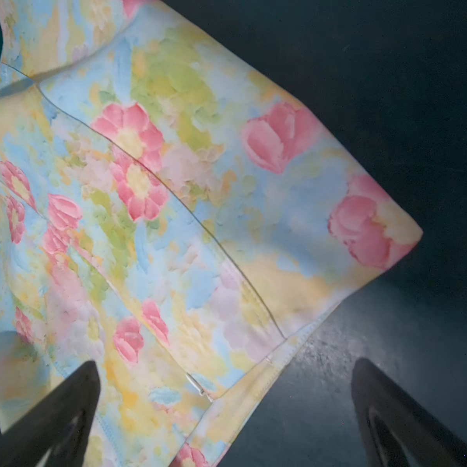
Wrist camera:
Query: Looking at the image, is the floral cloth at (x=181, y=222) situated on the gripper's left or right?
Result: Hmm, left.
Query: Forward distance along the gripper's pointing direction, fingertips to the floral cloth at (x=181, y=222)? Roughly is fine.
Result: 3in forward.
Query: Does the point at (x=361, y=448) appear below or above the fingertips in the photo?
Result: In the photo, the point at (x=361, y=448) is below the fingertips.
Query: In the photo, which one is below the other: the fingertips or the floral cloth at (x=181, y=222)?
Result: In the photo, the fingertips are below the floral cloth at (x=181, y=222).
